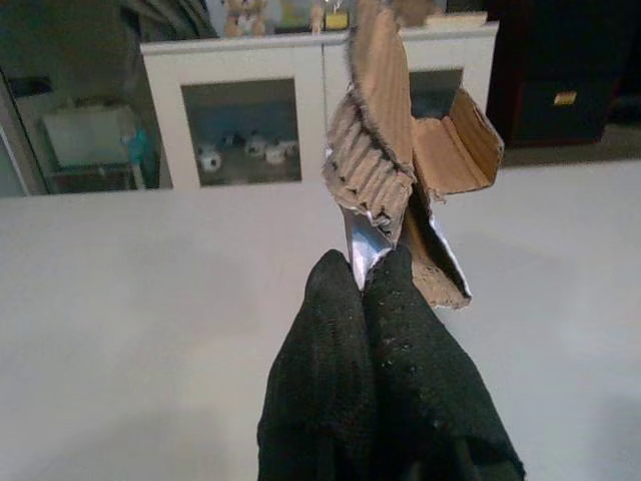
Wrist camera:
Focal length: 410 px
Please verify whether the lens is less than 10 inches from the surface at (x=424, y=199). (Y/N)

Y

Estimate depth: the surface at (x=366, y=174). I need it in inches.

around 3.8 inches

How far back from the lens is the surface at (x=479, y=24)? I need it in inches.

around 32.9 inches

Could you estimate how far the surface at (x=402, y=307) is from the camera? I need it in inches.

around 2.8 inches

Camera-wise, the surface at (x=255, y=58) or the surface at (x=419, y=17), which is closer?

the surface at (x=255, y=58)

What's the distance from my viewpoint to the surface at (x=272, y=156)? I need it in inches.

around 37.0 inches

Please determine how far apart the surface at (x=424, y=199) and the surface at (x=402, y=307) are. I need it in inches.

around 2.5 inches

distance from the surface at (x=272, y=156) to the surface at (x=255, y=58)? I need it in inches.

around 8.3 inches

